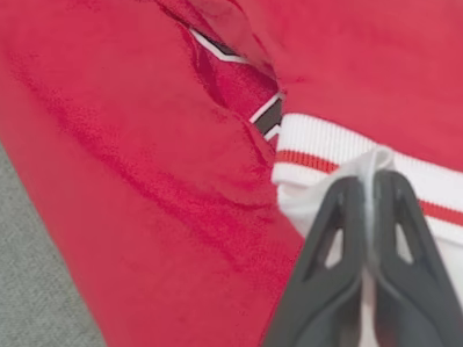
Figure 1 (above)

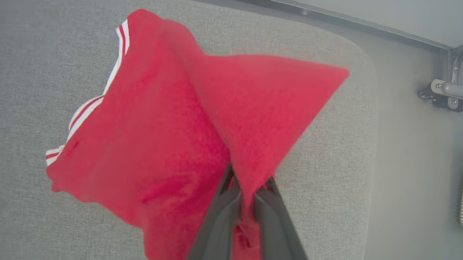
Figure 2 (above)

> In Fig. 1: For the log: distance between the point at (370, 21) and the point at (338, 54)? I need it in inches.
0.6 inches
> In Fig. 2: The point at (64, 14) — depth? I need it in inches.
9.3 inches
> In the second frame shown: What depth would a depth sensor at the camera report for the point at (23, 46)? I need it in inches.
8.7 inches
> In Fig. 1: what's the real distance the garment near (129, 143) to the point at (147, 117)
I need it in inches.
0.4 inches
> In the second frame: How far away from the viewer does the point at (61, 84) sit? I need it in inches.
8.6 inches
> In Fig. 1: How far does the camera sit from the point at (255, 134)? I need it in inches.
6.6 inches
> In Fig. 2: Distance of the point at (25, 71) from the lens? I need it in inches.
8.5 inches
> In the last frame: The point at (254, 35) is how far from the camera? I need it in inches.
10.2 inches
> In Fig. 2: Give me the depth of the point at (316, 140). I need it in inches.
10.2 inches
